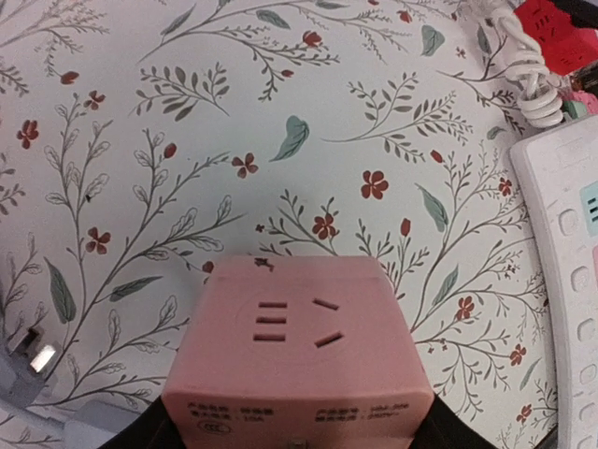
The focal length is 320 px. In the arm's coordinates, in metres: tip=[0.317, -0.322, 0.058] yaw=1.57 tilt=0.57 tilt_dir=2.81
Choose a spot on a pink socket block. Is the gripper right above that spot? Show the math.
Pink socket block: at (297, 357)
Going straight down, the gripper lands at: (297, 385)
Gap right in the picture ≈ -0.006 m
Gap up in the picture ≈ 0.019 m
Picture right, in the arm's axes = (cos(yaw), sin(yaw)) = (cos(1.57), sin(1.57)) = (0.001, 1.000)
Picture up, in the arm's axes = (-sin(yaw), cos(yaw)) = (-1.000, 0.001)
Move = gap right × picture right + gap up × picture up = -0.006 × (0.001, 1.000) + 0.019 × (-1.000, 0.001) = (-0.019, -0.006) m
Goal = tip + move = (0.317, -0.322) + (-0.019, -0.006) = (0.298, -0.328) m
Distance to move = √((-0.019)² + (-0.006)²) = 0.01992 m
Lined up (within 0.02 m)? 0.01992 < 0.02, so yes
